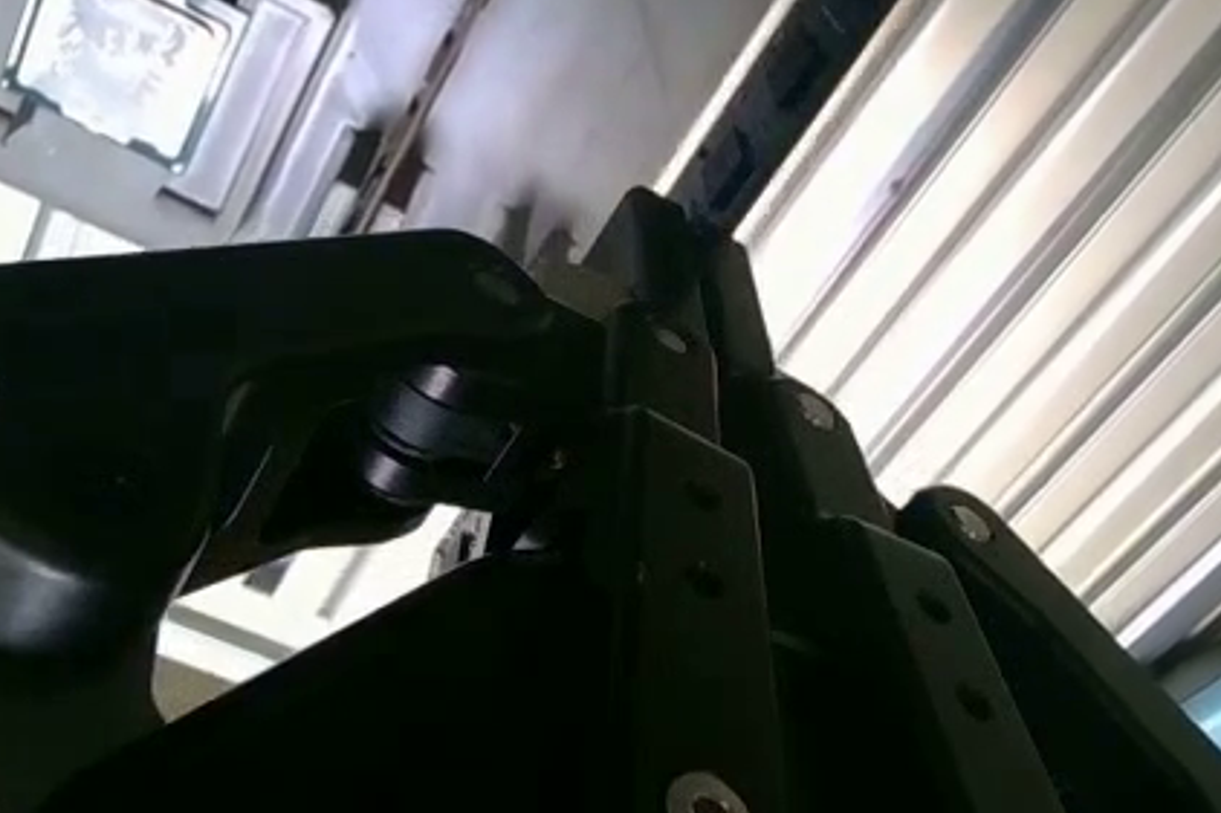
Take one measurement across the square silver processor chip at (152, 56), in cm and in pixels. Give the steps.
Physical size ≈ 3.7 cm
Edges: (30, 4), (219, 85)
Size in pixels = √((219 - 30)² + (85 - 4)²) = 206 px
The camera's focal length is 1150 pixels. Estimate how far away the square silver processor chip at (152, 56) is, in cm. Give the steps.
Distance from the camera = focal length × physical size / size in pixels = 1150 × 3.7 / 206 = 20.7 cm
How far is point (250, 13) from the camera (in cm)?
21.4
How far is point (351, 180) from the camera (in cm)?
23.7
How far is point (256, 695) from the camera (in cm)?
6.9
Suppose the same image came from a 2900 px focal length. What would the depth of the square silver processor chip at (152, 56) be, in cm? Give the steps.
Distance from the camera = focal length × physical size / size in pixels = 2900 × 3.7 / 206 = 52.1 cm
